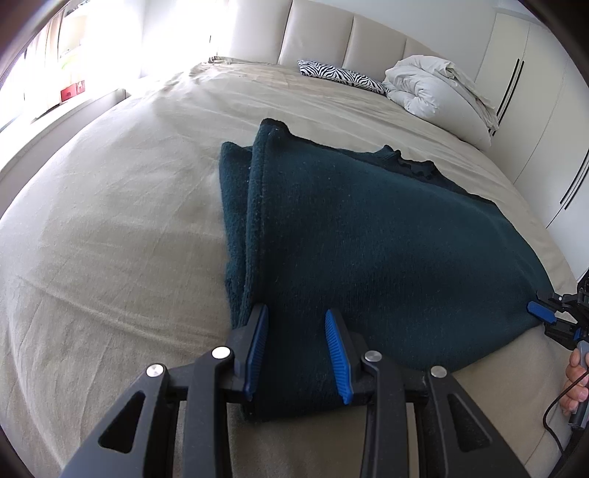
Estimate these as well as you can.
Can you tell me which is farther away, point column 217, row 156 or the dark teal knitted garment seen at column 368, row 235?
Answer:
Point column 217, row 156.
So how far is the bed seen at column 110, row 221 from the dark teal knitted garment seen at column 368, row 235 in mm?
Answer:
186mm.
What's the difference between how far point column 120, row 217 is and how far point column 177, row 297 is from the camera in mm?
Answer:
21mm.
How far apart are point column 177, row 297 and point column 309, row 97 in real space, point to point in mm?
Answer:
587mm.
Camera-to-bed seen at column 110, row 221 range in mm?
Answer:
120mm.
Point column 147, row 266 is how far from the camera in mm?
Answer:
109mm.
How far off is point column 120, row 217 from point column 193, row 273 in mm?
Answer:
78mm.
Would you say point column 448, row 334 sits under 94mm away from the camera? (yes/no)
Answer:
No.
